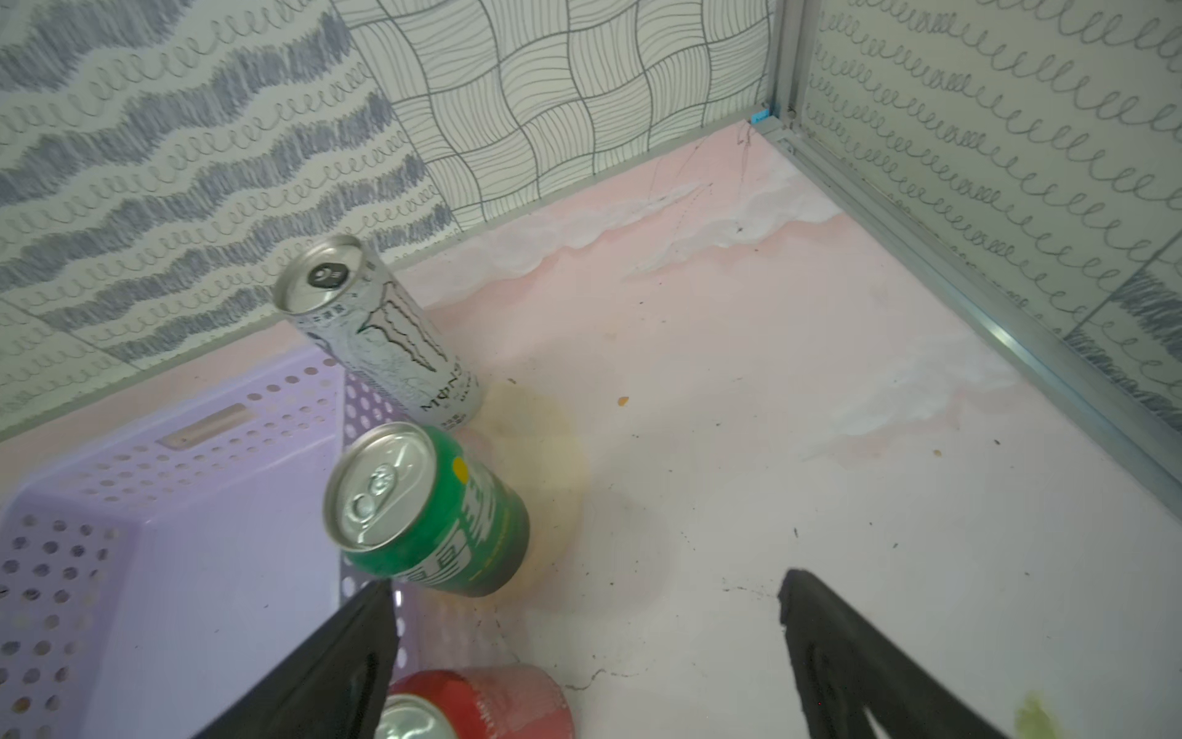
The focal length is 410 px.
Operator: Tell me whether the slim silver can at (338,294) needs to go down or up in the image to reach the lavender perforated plastic basket at (174,571).
Robot: Down
Operator: Please say which way the lavender perforated plastic basket at (174,571) must be moved horizontally for it to be centred in this photo.
Robot: Right
Operator: The lavender perforated plastic basket at (174,571): which way does the green can at (425,519) have to move to get there, right or left?
Robot: Left
Operator: Which horizontal direction must the slim silver can at (338,294) itself travel to be centred in the picture?
Robot: Right
Operator: To get to the green can at (425,519), which way along the depth axis does the lavender perforated plastic basket at (174,571) move, closer to the camera or farther from it?
Robot: Closer
